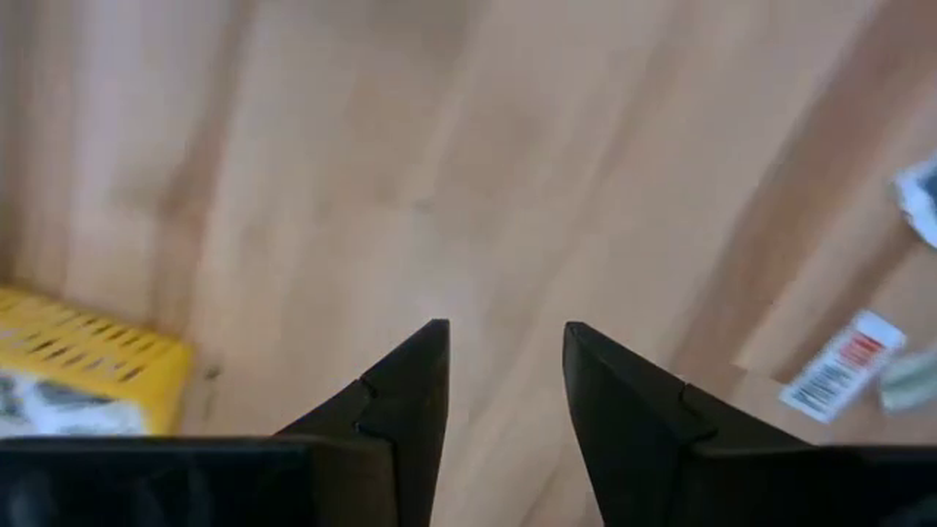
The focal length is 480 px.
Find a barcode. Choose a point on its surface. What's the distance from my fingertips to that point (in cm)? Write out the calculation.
Where the fingertips would meet: pixel (516, 350), depth ≈ 11.0 cm
Barcode: pixel (846, 365), depth ≈ 24.9 cm
Ahead = object depth − fingertip depth = 24.9 − 11.0 = 13.9 cm
Right of the fingertips ≈ 18.9 cm
Down from the fingertips ≈ 3.3 cm
Distance = √(ahead² + right² + down²) = √(13.9² + 18.9² + 3.3²) = 23.7 cm
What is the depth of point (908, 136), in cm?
20.5
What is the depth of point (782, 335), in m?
0.242
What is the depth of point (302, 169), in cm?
20.6
